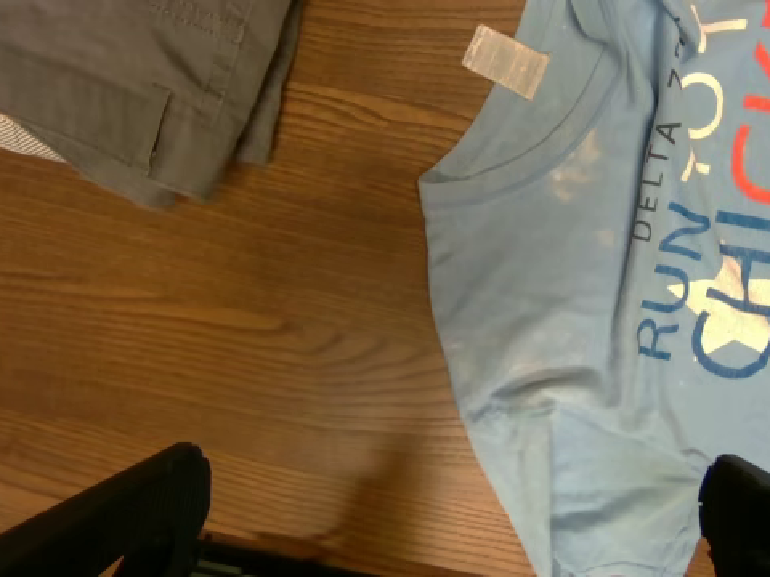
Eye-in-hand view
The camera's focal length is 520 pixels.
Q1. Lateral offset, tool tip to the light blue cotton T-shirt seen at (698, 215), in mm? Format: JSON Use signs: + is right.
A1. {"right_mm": 154}

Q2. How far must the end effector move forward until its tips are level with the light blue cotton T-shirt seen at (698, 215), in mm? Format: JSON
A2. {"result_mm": 251}

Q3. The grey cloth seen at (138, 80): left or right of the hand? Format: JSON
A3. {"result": "left"}

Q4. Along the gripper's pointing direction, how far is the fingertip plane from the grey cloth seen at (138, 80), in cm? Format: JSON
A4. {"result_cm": 21.7}

